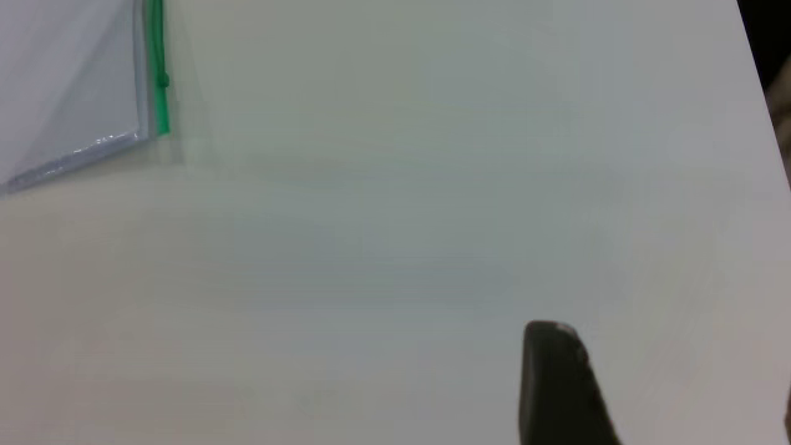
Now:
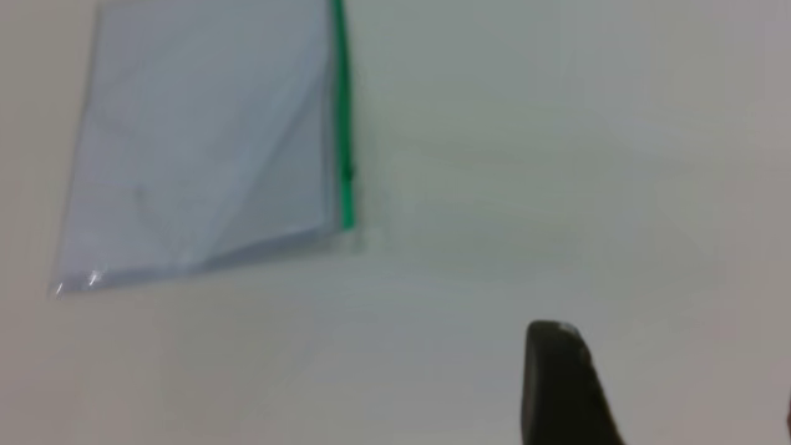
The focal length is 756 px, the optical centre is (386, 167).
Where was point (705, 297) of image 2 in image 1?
[499, 175]
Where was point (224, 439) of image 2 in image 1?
[37, 342]
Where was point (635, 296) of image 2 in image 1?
[439, 178]
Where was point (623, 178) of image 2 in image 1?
[427, 79]
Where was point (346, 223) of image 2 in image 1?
[162, 129]
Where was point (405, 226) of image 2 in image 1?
[223, 130]
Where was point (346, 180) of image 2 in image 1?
[161, 87]
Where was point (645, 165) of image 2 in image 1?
[447, 67]
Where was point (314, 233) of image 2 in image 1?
[128, 141]
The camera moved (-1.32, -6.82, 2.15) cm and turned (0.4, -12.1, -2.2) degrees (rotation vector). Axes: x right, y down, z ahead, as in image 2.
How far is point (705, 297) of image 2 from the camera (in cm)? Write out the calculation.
In image 1: (499, 175)
Lens distortion: small
Without the rotation = (499, 175) rotated by (-0.4, 12.1, 2.2) degrees = (670, 189)
Parallax in y = 189 - 297 = -108 px
Pixels from centre = 189 - 167 = 22 px
Depth = (focal length * move down - pixels from centre * move ahead) / parallax = (756 * (-6.82) - 22 * 2.15) / (-108) = (-5155.92 - 47.3) / (-108) = -5203.22 / (-108) = 48.2 cm
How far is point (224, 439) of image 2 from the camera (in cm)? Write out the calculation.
In image 1: (37, 342)
Lens distortion: small
Without the rotation = (37, 342) rotated by (-0.4, 12.1, 2.2) degrees = (210, 325)
Parallax in y = 325 - 439 = -114 px
Pixels from centre = 325 - 167 = 158 px
Depth = (focal length * move down - pixels from centre * move ahead) / parallax = (756 * (-6.82) - 158 * 2.15) / (-114) = (-5155.92 - 339.7) / (-114) = -5495.62 / (-114) = 48.2 cm
